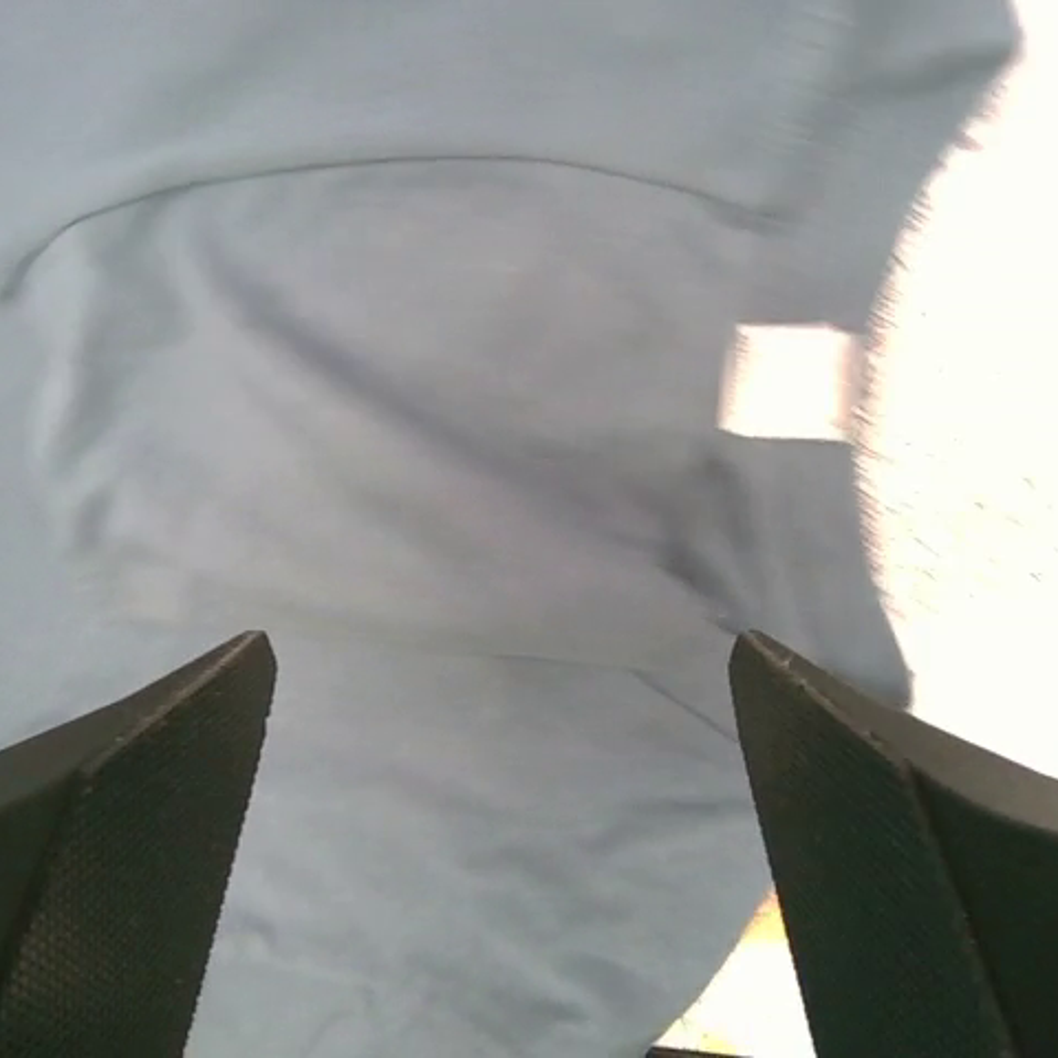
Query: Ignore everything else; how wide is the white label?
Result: About 3.0 centimeters.
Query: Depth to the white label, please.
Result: Roughly 21.7 centimeters from the viewpoint.
